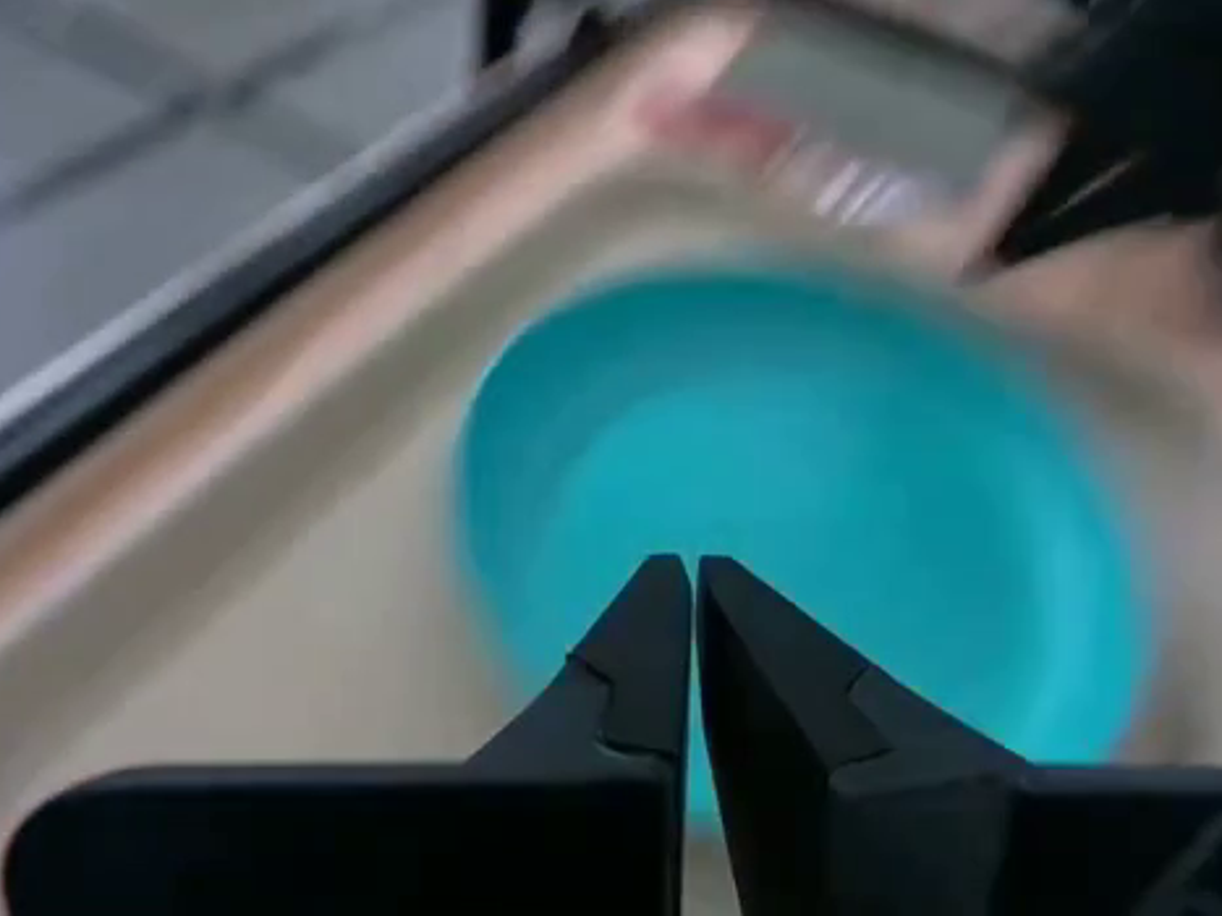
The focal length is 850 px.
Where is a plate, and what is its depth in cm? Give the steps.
Position in the image: (841, 522)
Edges: (460, 455), (1127, 545)
Apparent size = sqrt((1127 - 460)**2 + (545 - 455)**2) = 673 px
Real size ~ 25.6 cm
Depth = focal length * real size / apparent size = 850 * 25.6 / 673 = 32.3 cm
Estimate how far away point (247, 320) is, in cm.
36.7
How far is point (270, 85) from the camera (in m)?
2.038
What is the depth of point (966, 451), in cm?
35.5
